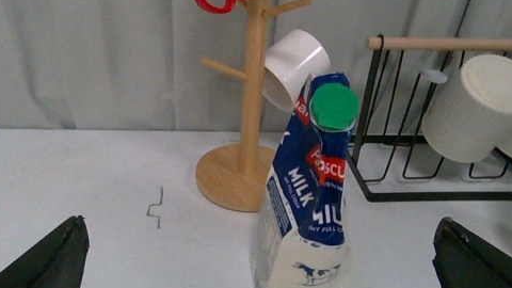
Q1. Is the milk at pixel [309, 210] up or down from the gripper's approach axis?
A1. Down.

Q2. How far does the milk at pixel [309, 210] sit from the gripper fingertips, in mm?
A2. 218 mm.

